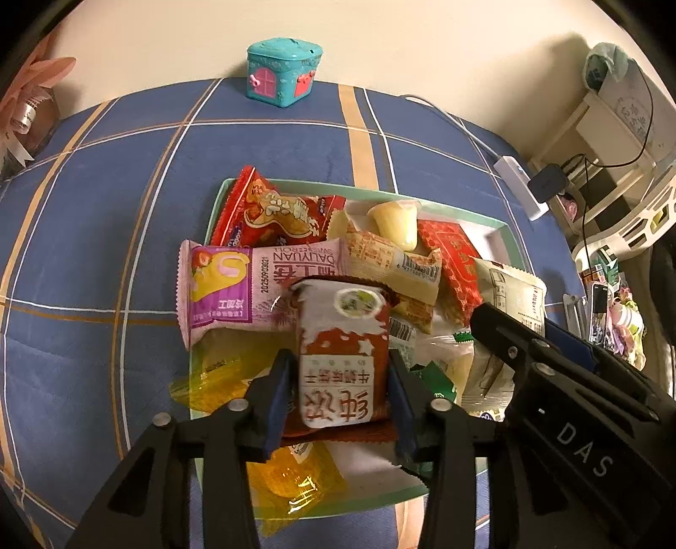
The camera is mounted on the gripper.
How far off is point (402, 305) from whoever took this picture?
[A] 17.3 centimetres [B] 7.9 centimetres
Answer: A
How much extra distance from the camera does point (196, 191) have compared with point (170, 305)?
[A] 2.2 centimetres [B] 6.1 centimetres [C] 1.3 centimetres [D] 3.7 centimetres
Answer: D
Calculate the distance from point (156, 347) to point (209, 142).
[A] 21.5 centimetres [B] 54.6 centimetres [C] 34.3 centimetres
Answer: A
How much distance lies between point (508, 375) and point (219, 385), point to point?
[A] 15.1 centimetres [B] 1.7 centimetres [C] 7.3 centimetres [D] 3.5 centimetres
Answer: A
Which has the larger depth value, point (209, 142) or point (508, 375)?
[A] point (209, 142) [B] point (508, 375)
Answer: A
Determine whether point (156, 347) is positioned farther from the camera than point (219, 385).
[A] Yes [B] No
Answer: A
need distance point (196, 191) to point (402, 305)
[A] 10.2 centimetres [B] 2.6 centimetres [C] 20.1 centimetres [D] 5.2 centimetres
Answer: C
